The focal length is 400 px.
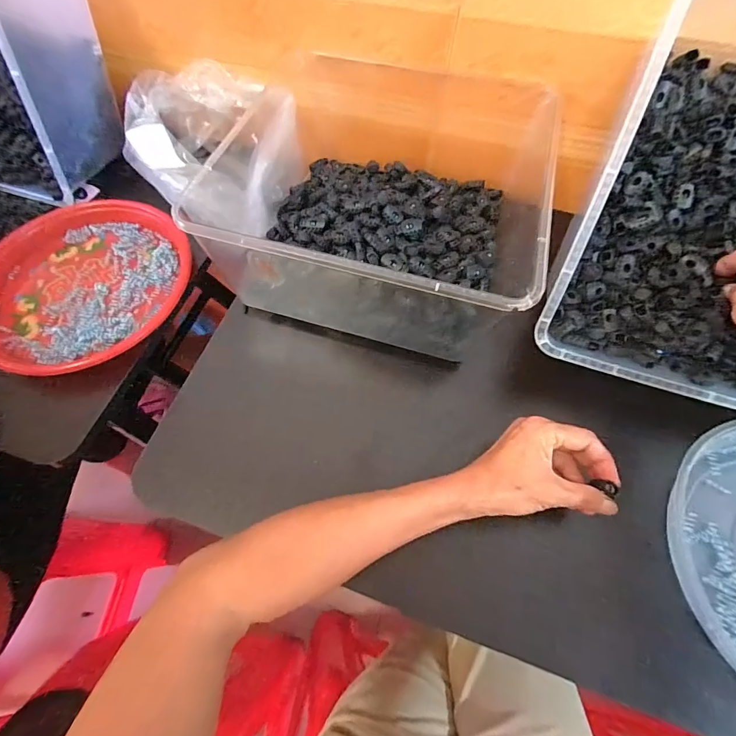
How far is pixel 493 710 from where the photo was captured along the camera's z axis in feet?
1.401

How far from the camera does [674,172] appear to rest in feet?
1.258

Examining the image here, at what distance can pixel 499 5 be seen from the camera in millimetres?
371

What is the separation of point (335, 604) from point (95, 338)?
3.181 ft

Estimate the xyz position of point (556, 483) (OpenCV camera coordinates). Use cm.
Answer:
(14.0, 8.5, 31.7)

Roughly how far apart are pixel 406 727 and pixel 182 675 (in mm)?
320

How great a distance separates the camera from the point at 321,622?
989 millimetres

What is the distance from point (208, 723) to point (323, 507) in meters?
0.137

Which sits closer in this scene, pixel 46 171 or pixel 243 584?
pixel 243 584

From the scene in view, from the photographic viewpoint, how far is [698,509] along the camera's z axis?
37.1 cm

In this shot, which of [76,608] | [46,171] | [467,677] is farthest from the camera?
[76,608]

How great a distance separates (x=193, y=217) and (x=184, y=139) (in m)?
0.166

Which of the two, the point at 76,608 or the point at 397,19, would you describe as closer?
the point at 397,19

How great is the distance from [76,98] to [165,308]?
12.95 inches

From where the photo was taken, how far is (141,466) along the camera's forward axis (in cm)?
36.5

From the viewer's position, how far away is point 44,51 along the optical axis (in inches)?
16.52

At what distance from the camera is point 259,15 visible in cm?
41.6

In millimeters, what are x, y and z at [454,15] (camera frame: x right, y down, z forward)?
(86, -356, 389)

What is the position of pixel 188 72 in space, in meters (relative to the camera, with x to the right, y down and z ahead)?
(-0.233, -0.382, 0.480)

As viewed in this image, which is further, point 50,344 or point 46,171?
point 46,171

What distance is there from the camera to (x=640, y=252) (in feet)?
1.227

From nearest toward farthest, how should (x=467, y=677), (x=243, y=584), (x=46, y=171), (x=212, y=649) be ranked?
(x=212, y=649) → (x=243, y=584) → (x=467, y=677) → (x=46, y=171)

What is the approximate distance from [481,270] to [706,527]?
0.289 metres
